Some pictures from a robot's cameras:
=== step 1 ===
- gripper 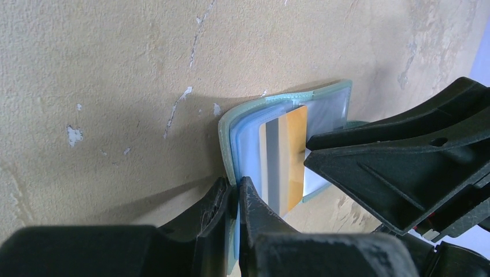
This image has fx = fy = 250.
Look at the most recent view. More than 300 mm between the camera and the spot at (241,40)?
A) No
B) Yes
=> A)
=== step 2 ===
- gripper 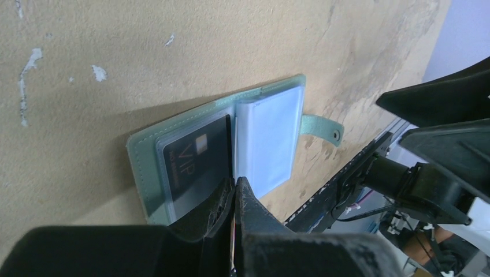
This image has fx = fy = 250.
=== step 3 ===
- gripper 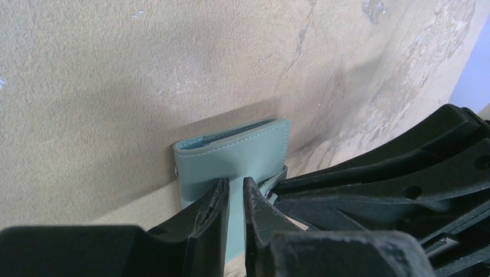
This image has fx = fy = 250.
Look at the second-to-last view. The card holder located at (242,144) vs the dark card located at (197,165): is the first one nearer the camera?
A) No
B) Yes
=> A)
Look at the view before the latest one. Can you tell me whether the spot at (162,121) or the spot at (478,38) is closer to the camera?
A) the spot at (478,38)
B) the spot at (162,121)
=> B)
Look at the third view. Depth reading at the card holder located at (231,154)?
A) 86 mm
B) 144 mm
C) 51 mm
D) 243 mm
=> B)
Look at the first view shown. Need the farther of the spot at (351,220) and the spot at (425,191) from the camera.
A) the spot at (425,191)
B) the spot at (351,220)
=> B)
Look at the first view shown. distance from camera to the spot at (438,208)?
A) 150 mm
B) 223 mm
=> A)
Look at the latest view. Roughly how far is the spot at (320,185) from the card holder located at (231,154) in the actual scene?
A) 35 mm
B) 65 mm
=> B)
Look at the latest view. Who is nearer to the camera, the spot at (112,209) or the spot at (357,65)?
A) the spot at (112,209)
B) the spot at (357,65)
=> A)
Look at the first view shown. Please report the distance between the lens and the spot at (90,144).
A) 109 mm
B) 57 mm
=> A)
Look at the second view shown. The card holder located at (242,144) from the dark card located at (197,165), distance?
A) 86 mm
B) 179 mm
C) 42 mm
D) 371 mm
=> C)
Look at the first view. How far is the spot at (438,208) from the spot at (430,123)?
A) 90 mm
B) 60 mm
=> B)
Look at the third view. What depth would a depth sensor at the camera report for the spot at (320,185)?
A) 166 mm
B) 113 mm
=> A)
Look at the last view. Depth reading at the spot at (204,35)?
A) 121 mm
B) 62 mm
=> A)
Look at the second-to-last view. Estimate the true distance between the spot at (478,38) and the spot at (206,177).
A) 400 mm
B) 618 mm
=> B)
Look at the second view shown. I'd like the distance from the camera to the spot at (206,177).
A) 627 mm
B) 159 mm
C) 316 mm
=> B)
